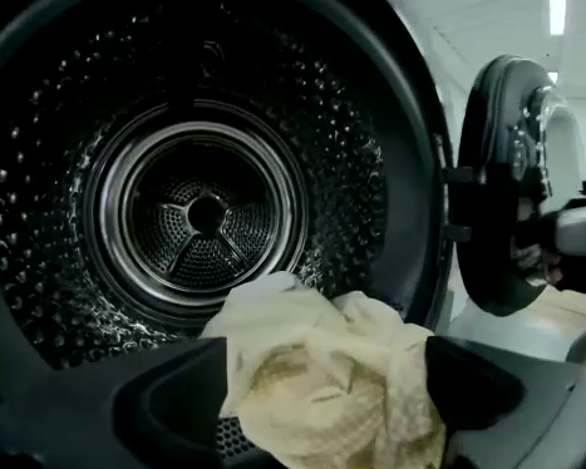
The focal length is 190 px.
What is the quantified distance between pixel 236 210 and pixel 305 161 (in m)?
0.237

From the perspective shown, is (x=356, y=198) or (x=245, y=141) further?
(x=245, y=141)

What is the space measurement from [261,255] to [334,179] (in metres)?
0.307

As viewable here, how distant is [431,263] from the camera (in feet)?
0.619

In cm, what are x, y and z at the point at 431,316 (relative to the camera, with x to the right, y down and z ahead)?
(17.6, 10.7, 19.0)

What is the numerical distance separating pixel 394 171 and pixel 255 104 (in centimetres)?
43.7

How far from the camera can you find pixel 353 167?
1.261ft

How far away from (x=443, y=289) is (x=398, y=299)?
6.8cm

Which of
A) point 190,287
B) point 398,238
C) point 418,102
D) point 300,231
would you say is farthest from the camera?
point 300,231

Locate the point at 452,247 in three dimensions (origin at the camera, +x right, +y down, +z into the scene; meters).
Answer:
(0.199, 0.014, 0.186)

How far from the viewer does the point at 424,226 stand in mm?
183

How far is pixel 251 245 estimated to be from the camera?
56.7 centimetres

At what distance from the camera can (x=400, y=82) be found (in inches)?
4.92

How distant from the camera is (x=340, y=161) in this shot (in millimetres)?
409

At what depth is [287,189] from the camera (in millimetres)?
574

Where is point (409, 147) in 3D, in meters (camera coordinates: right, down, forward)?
(0.115, -0.093, 0.162)

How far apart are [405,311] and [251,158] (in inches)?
20.58

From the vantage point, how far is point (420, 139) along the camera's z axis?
149 millimetres

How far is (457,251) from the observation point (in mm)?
187

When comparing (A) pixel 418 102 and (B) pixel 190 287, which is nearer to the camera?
(A) pixel 418 102

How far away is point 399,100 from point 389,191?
11.7 centimetres

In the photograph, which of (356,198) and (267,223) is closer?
(356,198)

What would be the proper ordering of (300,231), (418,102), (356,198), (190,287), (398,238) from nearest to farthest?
(418,102) < (398,238) < (356,198) < (190,287) < (300,231)
